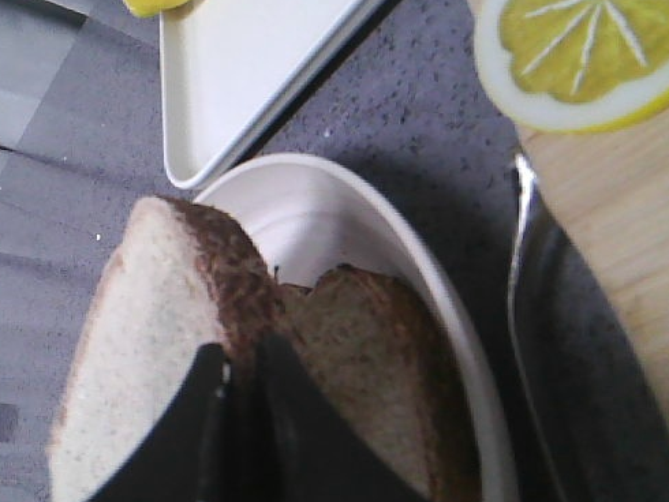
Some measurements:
Would swinging the camera left bring the bread at <184, 283> closer to the middle of the image? yes
Would a gripper nudging the bread at <184, 283> straight to the image's closest side edge push it right or left? left
